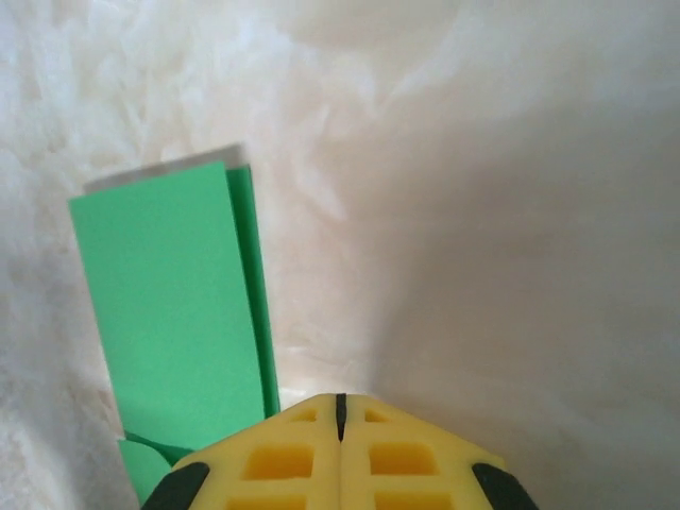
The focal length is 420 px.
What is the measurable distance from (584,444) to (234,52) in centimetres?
11.7

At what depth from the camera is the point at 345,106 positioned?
9.1cm

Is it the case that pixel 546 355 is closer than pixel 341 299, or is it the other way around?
pixel 546 355

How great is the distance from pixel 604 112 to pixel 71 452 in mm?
277

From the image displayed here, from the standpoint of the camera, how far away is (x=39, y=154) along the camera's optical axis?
186 millimetres

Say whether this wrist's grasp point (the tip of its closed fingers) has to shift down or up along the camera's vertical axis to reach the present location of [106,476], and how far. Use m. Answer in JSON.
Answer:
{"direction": "down", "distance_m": 0.070}

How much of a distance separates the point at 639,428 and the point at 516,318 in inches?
1.01

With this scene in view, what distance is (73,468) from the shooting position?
0.226 meters

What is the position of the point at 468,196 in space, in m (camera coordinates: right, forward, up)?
(0.024, 0.079, 0.012)

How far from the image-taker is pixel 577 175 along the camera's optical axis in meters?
0.068

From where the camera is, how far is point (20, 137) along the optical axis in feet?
0.642

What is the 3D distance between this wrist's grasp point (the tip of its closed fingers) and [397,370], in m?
0.016

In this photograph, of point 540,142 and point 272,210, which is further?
point 272,210

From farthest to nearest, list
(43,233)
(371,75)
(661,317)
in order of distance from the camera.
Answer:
(43,233) → (371,75) → (661,317)

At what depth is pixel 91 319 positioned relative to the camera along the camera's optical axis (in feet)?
0.600

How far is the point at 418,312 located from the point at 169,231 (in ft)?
0.284

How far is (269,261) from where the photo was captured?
0.113 m

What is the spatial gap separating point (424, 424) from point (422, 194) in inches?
1.73

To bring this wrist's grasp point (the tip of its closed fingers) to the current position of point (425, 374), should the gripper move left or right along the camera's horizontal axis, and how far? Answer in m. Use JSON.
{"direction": "right", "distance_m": 0.018}

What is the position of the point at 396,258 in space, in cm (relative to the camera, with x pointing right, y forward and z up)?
(1.2, 9.0, 0.0)

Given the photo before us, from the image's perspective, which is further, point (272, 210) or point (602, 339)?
point (272, 210)

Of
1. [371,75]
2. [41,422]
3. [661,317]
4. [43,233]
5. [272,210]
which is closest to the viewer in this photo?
[661,317]

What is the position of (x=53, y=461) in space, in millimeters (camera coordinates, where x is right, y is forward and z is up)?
(-169, 244, -119)

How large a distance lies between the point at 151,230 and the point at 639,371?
0.136 metres

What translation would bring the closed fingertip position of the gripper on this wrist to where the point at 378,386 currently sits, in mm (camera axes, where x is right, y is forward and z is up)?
(8, 5, 6)

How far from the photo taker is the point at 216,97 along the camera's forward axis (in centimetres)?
11.4

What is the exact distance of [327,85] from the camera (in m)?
0.093
